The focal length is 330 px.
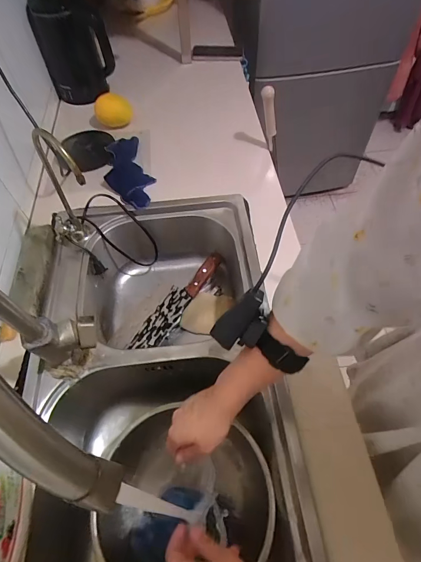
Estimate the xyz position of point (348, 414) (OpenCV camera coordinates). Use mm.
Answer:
(203, 196, 498)

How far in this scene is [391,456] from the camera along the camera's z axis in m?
0.455

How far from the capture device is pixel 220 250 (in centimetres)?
77.4

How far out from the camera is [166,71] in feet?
3.514

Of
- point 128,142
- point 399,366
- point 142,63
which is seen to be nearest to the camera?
point 399,366

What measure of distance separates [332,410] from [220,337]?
248mm

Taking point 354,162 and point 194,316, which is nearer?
point 194,316

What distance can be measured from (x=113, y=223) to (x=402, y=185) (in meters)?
0.566

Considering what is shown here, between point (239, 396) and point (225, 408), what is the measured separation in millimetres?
26

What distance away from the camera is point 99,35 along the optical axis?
2.586ft

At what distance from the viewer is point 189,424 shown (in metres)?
0.407

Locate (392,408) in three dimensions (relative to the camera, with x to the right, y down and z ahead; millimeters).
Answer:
(257, 179, 479)

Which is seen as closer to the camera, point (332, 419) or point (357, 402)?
point (332, 419)

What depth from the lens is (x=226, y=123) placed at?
4.133ft

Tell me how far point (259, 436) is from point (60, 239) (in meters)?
0.496

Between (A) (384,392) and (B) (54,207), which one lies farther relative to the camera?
(B) (54,207)

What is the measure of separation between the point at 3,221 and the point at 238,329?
0.534 m

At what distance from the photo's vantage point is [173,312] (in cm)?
70.8

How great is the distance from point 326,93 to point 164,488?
1277 mm

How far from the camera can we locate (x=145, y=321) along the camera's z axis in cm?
70.3

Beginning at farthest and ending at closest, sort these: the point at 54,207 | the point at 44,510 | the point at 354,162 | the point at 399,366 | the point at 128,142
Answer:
1. the point at 354,162
2. the point at 128,142
3. the point at 54,207
4. the point at 44,510
5. the point at 399,366

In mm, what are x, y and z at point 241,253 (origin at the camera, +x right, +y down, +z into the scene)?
(61, -56, 670)

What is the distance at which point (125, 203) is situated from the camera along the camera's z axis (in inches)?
27.54
